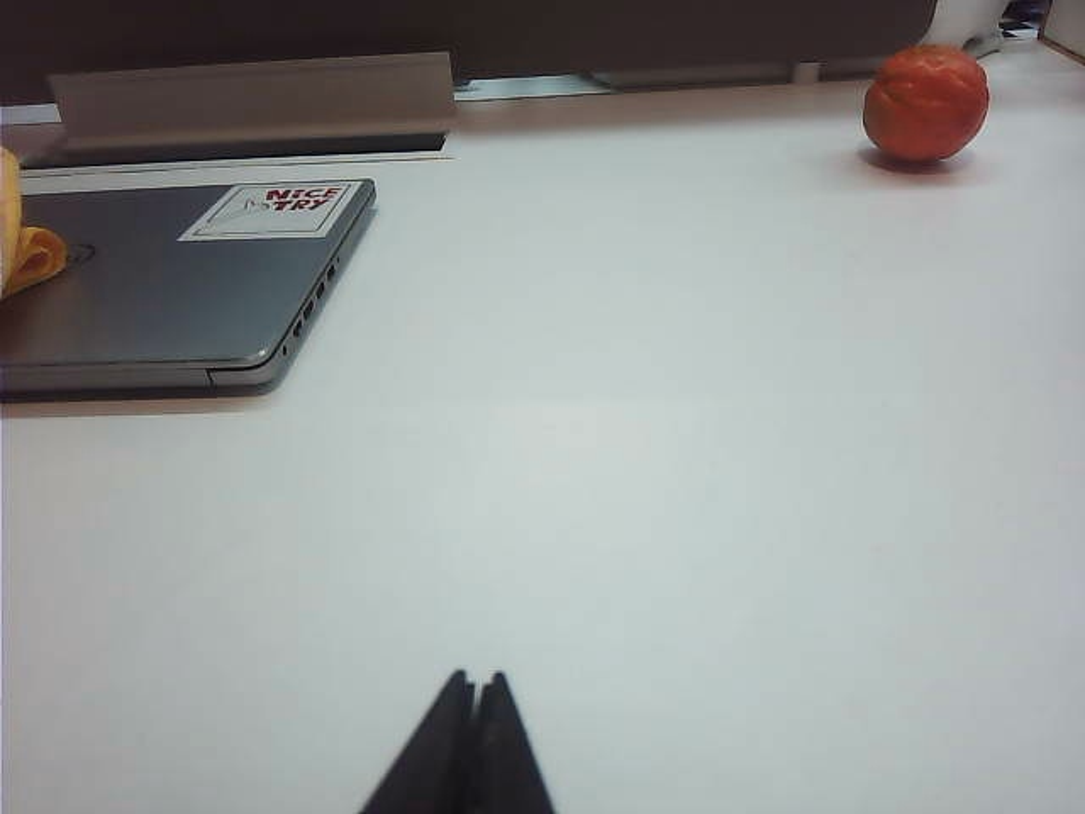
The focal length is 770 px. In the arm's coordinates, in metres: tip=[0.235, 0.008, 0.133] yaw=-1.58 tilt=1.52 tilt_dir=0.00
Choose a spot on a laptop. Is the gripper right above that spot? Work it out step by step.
Laptop: pixel (190, 292)
Spot straight below the gripper: below the image
Offset right in the image ≈ -0.192 m
Offset up in the image ≈ 0.305 m
Image right, in the arm's axes = (cos(yaw), sin(yaw)) = (cos(-1.58), sin(-1.58)) = (-0.009, -1.000)
Image up, in the arm's axes = (-sin(yaw), cos(yaw)) = (1.000, -0.009)
Move = offset right · image right + offset up · image up = -0.192 · (-0.009, -1.000) + 0.305 · (1.000, -0.009) = (0.307, 0.189) m
Target = tip + move = (0.235, 0.008) + (0.307, 0.189) = (0.542, 0.197) m
Length of the move = √(0.307² + 0.189²) = 0.361 m
Lined up (within 0.02 m)? 0.361 ≥ 0.02, so no
